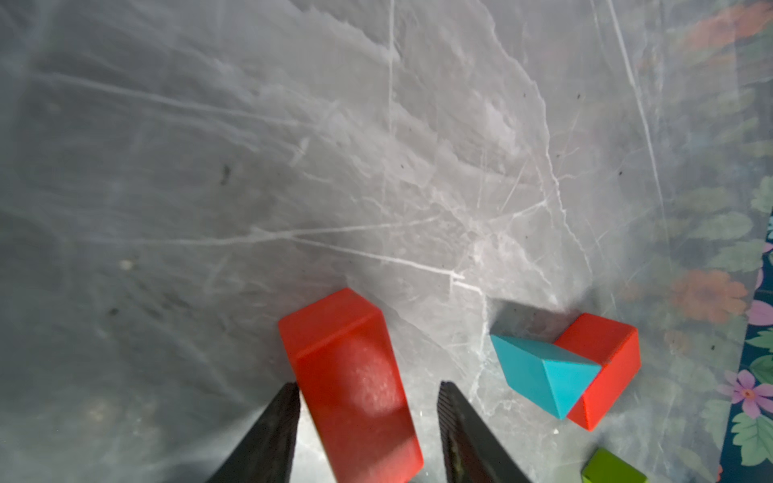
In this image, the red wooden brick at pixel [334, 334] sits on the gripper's left.
